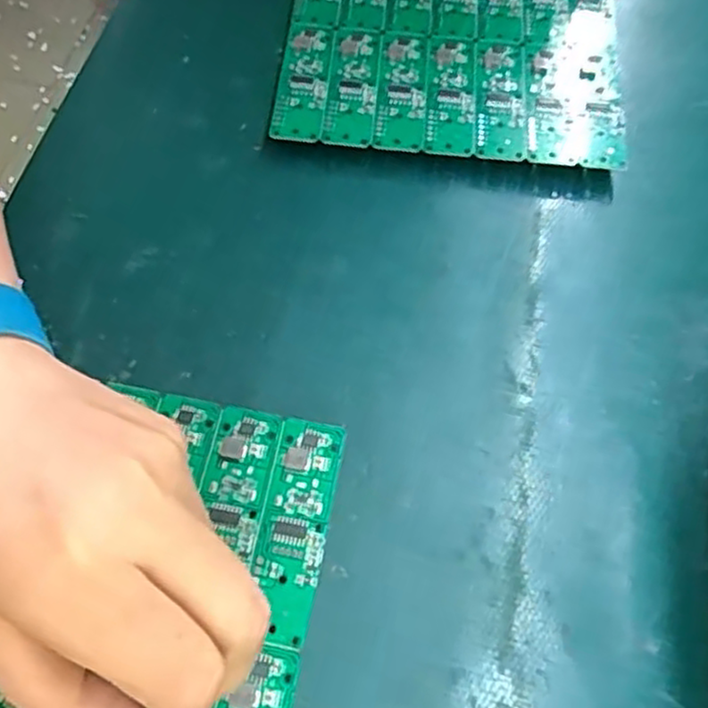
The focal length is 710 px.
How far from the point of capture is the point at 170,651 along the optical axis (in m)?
0.16

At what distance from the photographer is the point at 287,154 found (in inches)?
11.98

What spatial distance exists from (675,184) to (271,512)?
22.2 centimetres

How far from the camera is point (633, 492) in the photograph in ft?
0.82

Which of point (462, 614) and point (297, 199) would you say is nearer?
point (462, 614)

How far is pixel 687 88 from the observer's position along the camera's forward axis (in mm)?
330

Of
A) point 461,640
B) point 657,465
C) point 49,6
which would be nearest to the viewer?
point 461,640

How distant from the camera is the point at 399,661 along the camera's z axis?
22.5cm

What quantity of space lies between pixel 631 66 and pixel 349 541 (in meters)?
0.26

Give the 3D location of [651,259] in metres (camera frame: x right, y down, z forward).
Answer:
(0.120, -0.039, 0.290)

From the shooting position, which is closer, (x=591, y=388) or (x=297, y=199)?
(x=591, y=388)

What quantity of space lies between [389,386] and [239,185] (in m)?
0.11

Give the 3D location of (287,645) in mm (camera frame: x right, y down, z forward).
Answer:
(-20, 85, 215)

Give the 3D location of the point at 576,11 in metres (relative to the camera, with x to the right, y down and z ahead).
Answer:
(0.106, -0.164, 0.332)

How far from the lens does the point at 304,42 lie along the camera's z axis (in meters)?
0.31

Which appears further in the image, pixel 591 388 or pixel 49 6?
pixel 49 6

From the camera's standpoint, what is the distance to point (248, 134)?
1.011 ft

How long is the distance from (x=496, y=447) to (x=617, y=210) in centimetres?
12.5

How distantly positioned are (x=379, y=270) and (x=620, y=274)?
0.10 metres

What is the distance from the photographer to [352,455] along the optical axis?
251 millimetres

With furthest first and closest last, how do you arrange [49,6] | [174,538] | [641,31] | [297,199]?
1. [49,6]
2. [641,31]
3. [297,199]
4. [174,538]

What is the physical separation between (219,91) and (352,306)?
12.7cm

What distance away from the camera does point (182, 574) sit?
6.45 inches
